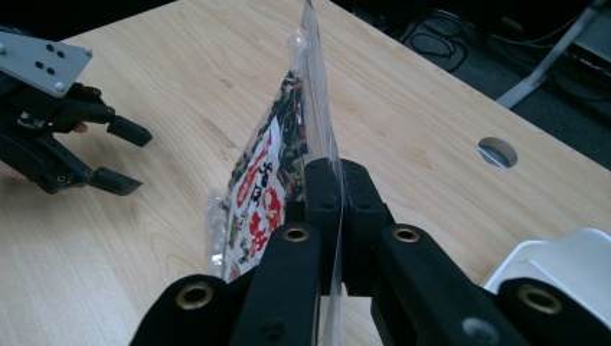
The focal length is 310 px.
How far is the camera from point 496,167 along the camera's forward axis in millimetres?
380

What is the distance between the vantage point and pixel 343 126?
40.1 cm

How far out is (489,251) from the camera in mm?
320

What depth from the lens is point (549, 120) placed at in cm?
131.7

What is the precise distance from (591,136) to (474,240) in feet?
4.615

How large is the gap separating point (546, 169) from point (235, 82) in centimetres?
41.6

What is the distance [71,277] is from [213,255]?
127 mm

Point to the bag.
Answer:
[278,179]

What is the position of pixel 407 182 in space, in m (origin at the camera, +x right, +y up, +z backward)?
(0.118, -0.009, -0.359)

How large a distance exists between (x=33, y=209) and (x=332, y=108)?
349mm

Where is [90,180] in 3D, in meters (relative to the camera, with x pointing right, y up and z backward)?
(-0.187, -0.006, -0.272)

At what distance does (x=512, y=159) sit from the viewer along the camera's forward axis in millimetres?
389

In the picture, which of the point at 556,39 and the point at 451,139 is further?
the point at 556,39

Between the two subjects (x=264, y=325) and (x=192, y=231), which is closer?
(x=264, y=325)

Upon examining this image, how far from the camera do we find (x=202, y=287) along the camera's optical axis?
0.061 meters

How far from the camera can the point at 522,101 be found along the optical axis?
1.367 m

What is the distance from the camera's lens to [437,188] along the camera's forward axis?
0.358 m

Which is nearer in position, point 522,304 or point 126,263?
point 522,304
